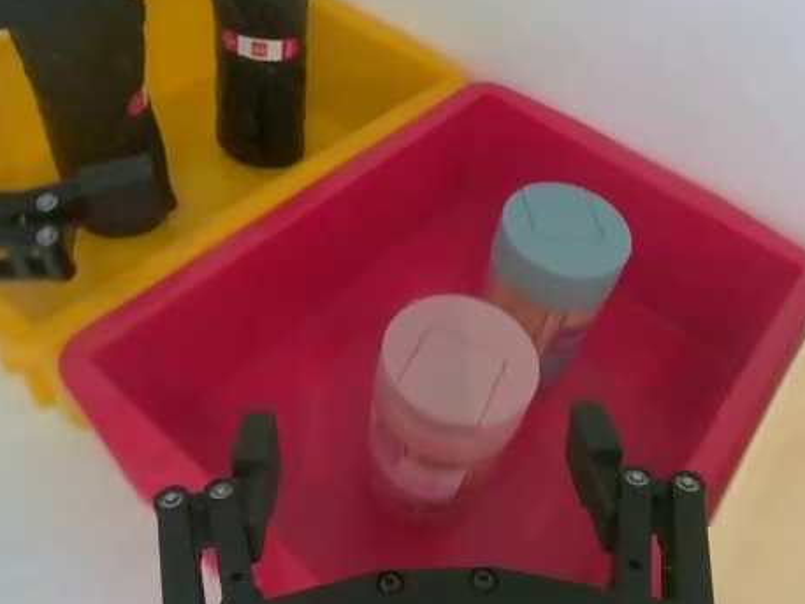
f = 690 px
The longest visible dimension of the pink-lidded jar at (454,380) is 2.8 in.
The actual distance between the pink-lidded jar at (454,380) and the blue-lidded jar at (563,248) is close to 2.9 in.
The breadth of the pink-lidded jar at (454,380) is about 1.7 in.
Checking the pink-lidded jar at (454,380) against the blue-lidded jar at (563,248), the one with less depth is the pink-lidded jar.
